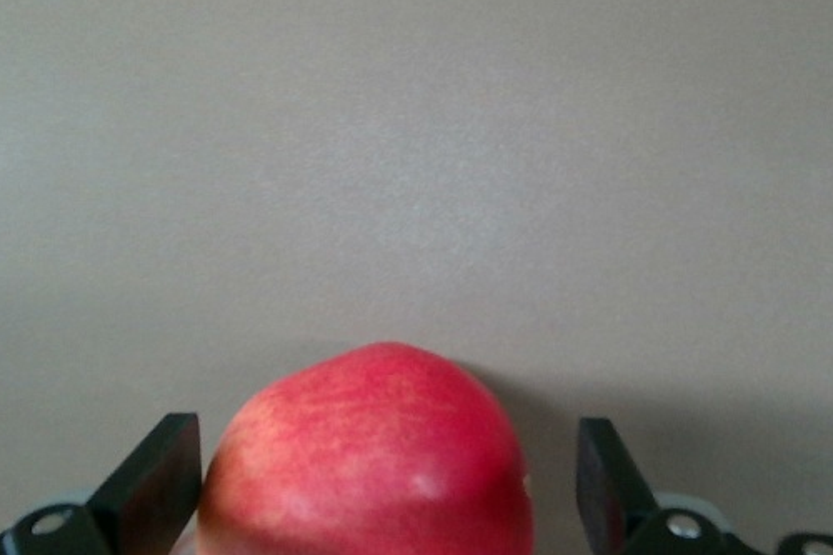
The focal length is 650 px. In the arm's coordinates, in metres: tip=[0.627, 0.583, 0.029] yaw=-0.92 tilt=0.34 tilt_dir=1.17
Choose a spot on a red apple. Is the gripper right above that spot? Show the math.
Red apple: pixel (369, 477)
Where the gripper would land: (394, 432)
Offset right in the picture ≈ 0.001 m
Offset up in the picture ≈ -0.005 m
Picture right, in the arm's axes = (cos(yaw), sin(yaw)) = (cos(-0.92), sin(-0.92)) = (0.606, -0.796)
Picture up, in the arm's axes = (-sin(yaw), cos(yaw)) = (0.796, 0.606)
Move = offset right × picture right + offset up × picture up = 0.001 × (0.606, -0.796) + (-0.005) × (0.796, 0.606) = (-0.003, -0.004) m
Goal = tip + move = (0.627, 0.583) + (-0.003, -0.004) = (0.624, 0.579) m
Length of the move = √((-0.003)² + (-0.004)²) = 0.005 m
Lined up (within 0.02 m)? 0.005 < 0.02, so yes
